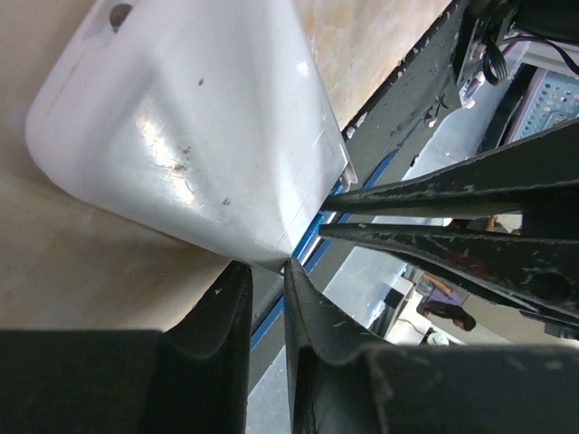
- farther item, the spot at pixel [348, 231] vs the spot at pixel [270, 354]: The spot at pixel [270, 354]
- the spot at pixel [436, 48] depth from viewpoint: 0.230 m
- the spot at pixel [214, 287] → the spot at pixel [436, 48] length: 0.198 m
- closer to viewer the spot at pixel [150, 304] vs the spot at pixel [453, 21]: The spot at pixel [150, 304]
